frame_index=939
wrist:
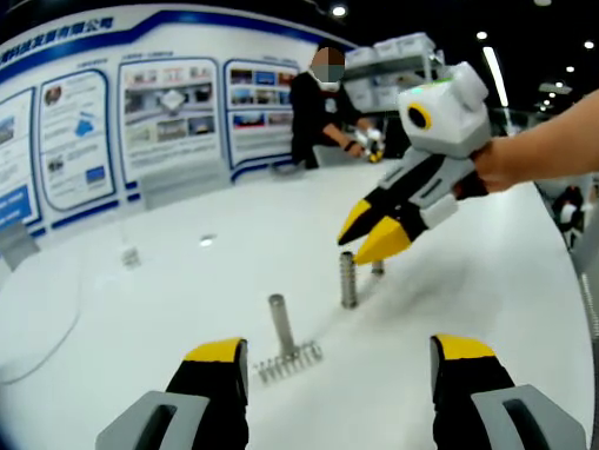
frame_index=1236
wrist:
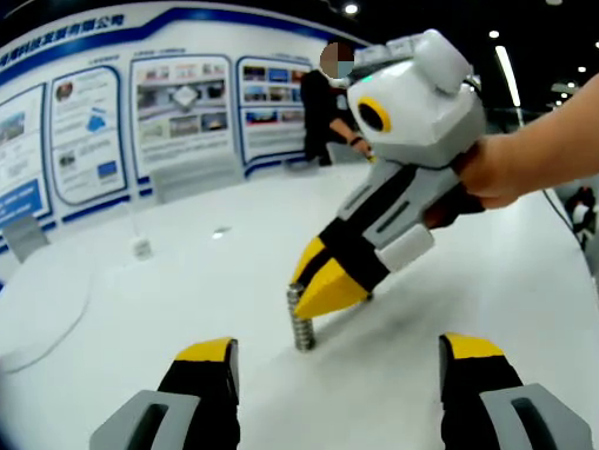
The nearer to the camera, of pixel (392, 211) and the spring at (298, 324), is pixel (392, 211).
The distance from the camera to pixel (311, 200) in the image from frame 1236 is 0.639 m.
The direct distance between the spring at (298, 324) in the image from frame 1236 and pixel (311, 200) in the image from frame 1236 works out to 0.485 m.
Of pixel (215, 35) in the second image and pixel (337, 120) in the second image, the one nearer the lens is pixel (337, 120) in the second image.
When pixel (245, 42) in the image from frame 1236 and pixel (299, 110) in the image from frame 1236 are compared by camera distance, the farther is pixel (299, 110) in the image from frame 1236.
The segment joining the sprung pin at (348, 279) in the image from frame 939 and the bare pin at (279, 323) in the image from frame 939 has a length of 0.085 m.
